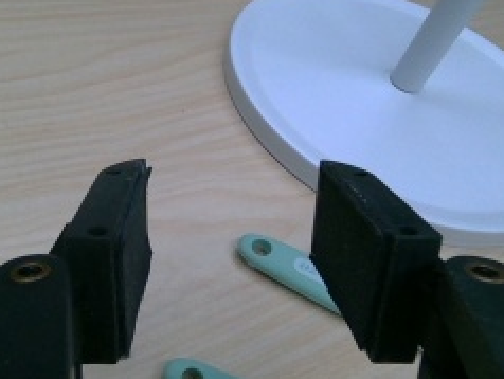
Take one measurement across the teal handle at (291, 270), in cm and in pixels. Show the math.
Real size ≈ 1.5 cm
Opposite edges: (284, 285), (302, 252)
Size in pixels = √((302 − 284)² + (285 − 252)²) = 38 px
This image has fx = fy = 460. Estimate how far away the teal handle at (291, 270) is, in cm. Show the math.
Distance from the camera = focal length × real size / size in pixels = 460 × 1.5 / 38 = 18.2 cm
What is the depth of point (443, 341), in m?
0.076
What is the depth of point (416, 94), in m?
0.261
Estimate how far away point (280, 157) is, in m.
0.219
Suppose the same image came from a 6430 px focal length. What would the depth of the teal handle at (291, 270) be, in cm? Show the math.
Distance from the camera = focal length × real size / size in pixels = 6430 × 1.5 / 38 = 253.8 cm
